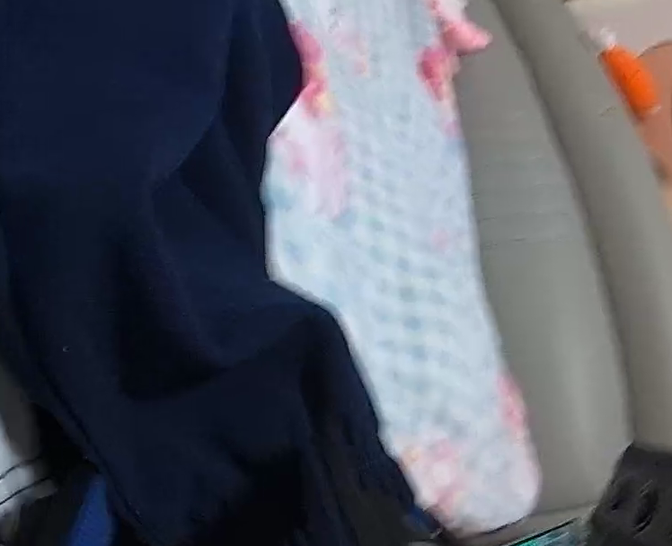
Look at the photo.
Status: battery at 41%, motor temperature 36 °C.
Input: What's the additional depth of the point at [563, 215] compared with the point at [457, 313]? Use centimeters.
Output: 49.7
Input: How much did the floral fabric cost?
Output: I can't tell the price of the fabric from a photo.
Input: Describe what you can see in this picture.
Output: A blurry close view shows dark navy fabric lying beside a pale blue and white cloth with pink flowers, on a smooth grey surface with a raised, rounded edge.
Input: How much distance separates the camera from the point at [4, 107]? Use centimeters.
Output: 9.7
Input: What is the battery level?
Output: 41%
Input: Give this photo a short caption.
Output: Navy and floral fabrics on grey
